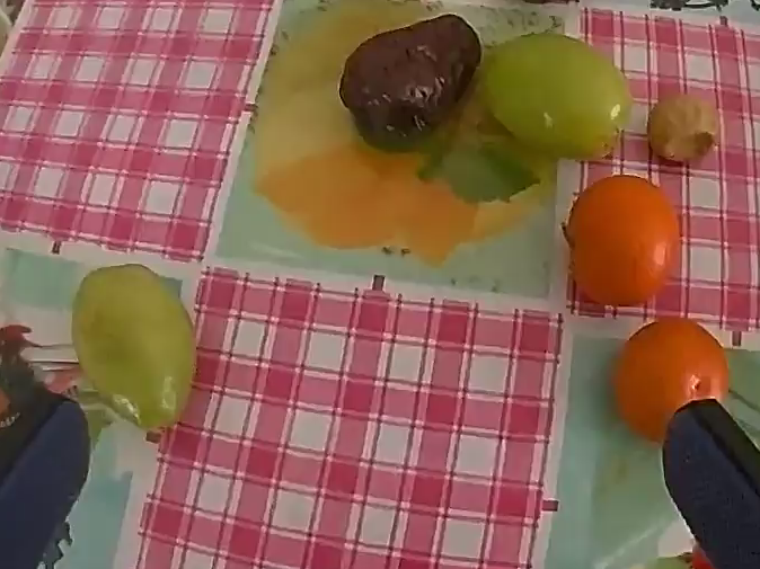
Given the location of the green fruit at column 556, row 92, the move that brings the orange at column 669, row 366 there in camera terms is 1.0 inches left, 3.2 inches up and 1.3 inches forward.
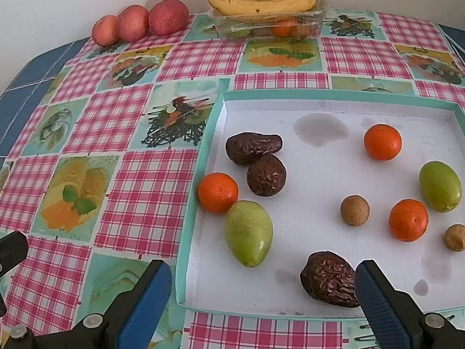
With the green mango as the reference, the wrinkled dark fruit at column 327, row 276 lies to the right in the picture.
